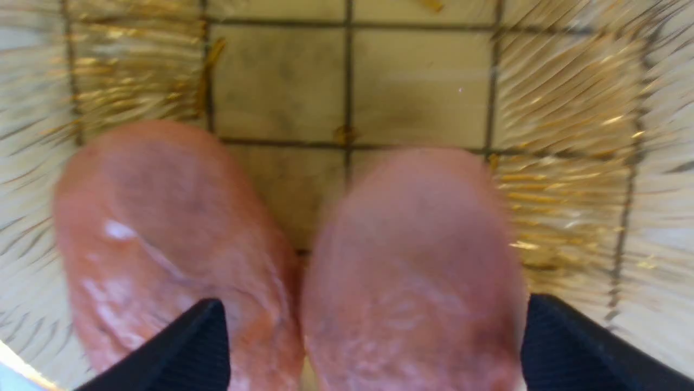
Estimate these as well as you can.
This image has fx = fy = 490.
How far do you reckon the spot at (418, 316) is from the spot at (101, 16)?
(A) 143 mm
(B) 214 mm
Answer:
A
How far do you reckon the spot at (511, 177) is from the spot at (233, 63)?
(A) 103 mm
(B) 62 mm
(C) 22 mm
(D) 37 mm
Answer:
A
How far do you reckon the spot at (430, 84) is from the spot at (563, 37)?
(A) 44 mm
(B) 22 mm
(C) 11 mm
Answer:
A
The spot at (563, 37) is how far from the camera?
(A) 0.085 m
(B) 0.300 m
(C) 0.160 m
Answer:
C
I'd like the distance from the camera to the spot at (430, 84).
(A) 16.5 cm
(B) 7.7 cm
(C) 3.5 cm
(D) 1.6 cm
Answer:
A
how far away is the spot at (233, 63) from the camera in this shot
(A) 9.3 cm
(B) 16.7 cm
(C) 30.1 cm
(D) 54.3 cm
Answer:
B
